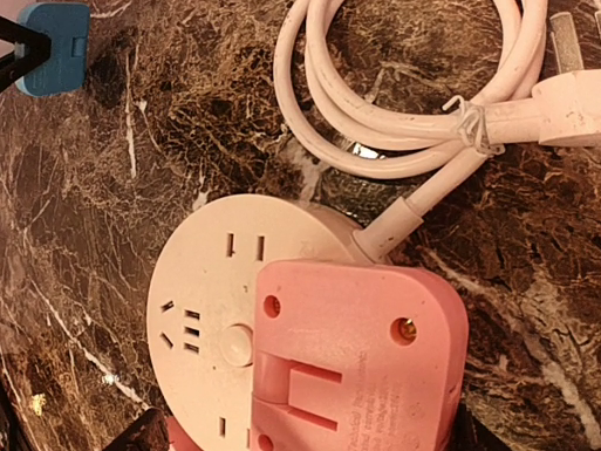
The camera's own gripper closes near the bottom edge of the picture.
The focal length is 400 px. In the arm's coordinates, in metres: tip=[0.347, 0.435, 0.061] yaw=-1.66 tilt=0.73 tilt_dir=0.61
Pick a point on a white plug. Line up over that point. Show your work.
White plug: at (595, 104)
Going straight down, the gripper lands at: (304, 431)
Offset right in the image ≈ 0.072 m
Offset up in the image ≈ 0.078 m
Image right, in the arm's axes = (cos(yaw), sin(yaw)) = (cos(-1.66), sin(-1.66)) = (-0.089, -0.996)
Image up, in the arm's axes = (-sin(yaw), cos(yaw)) = (0.996, -0.089)
Move = offset right × image right + offset up × image up = 0.072 × (-0.089, -0.996) + 0.078 × (0.996, -0.089) = (0.071, -0.079) m
New position = tip + move = (0.347, 0.435) + (0.071, -0.079) = (0.418, 0.356) m
Length of the move = √(0.071² + (-0.079)²) = 0.106 m
Lined up before moving (within 0.02 m)? 0.106 ≥ 0.02, so no
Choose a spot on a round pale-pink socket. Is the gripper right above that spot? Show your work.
Round pale-pink socket: at (214, 292)
Going straight down, the gripper lands at: (304, 431)
Offset right in the image ≈ -0.044 m
Offset up in the image ≈ 0.034 m
Image right, in the arm's axes = (cos(yaw), sin(yaw)) = (cos(-1.66), sin(-1.66)) = (-0.089, -0.996)
Image up, in the arm's axes = (-sin(yaw), cos(yaw)) = (0.996, -0.089)
Move = offset right × image right + offset up × image up = -0.044 × (-0.089, -0.996) + 0.034 × (0.996, -0.089) = (0.038, 0.041) m
New position = tip + move = (0.347, 0.435) + (0.038, 0.041) = (0.385, 0.476) m
Length of the move = √(0.038² + 0.041²) = 0.056 m
Lined up (within 0.02 m)? 0.056 ≥ 0.02, so no
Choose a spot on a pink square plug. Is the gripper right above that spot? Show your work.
Pink square plug: at (355, 385)
Going straight down, the gripper lands at: (304, 431)
Offset right in the image ≈ 0.015 m
Offset up in the image ≈ 0.015 m
Image right, in the arm's axes = (cos(yaw), sin(yaw)) = (cos(-1.66), sin(-1.66)) = (-0.089, -0.996)
Image up, in the arm's axes = (-sin(yaw), cos(yaw)) = (0.996, -0.089)
Move = offset right × image right + offset up × image up = 0.015 × (-0.089, -0.996) + 0.015 × (0.996, -0.089) = (0.014, -0.016) m
New position = tip + move = (0.347, 0.435) + (0.014, -0.016) = (0.361, 0.419) m
Length of the move = √(0.014² + (-0.016)²) = 0.021 m
Lined up (within 0.02 m)? 0.021 ≥ 0.02, so no
